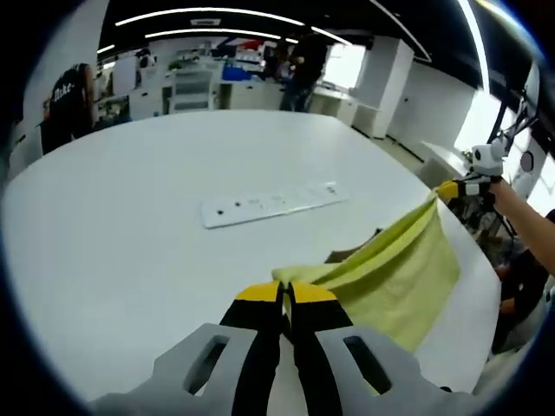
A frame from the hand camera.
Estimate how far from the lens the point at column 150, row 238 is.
207 mm
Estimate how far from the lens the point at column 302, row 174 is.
396 mm
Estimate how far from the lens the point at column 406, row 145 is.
3657 mm
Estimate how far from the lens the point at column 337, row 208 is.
336 mm
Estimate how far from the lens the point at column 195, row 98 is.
1528 mm
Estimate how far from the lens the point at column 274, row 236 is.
262 mm
